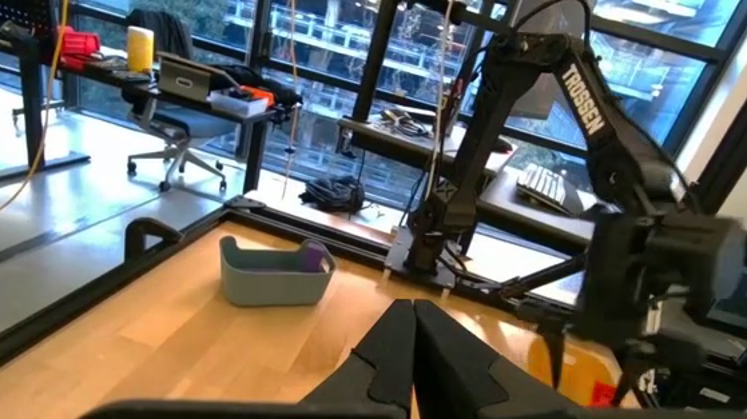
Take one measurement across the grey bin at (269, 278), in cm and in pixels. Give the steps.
Physical span ≈ 15.1 cm
Opposite edges: (222, 270), (333, 270)
Apparent span = 333 − 222 = 111 px
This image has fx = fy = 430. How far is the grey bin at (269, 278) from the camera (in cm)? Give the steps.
Depth = focal length × physical span ÷ apparent span = 430 × 15.1 ÷ 111 = 58.5 cm
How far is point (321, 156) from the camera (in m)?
3.54
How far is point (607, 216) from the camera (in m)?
0.48
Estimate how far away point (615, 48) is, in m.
2.99
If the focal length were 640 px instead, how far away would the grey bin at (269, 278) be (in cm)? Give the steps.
Depth = focal length × physical span ÷ apparent span = 640 × 15.1 ÷ 111 = 87.1 cm
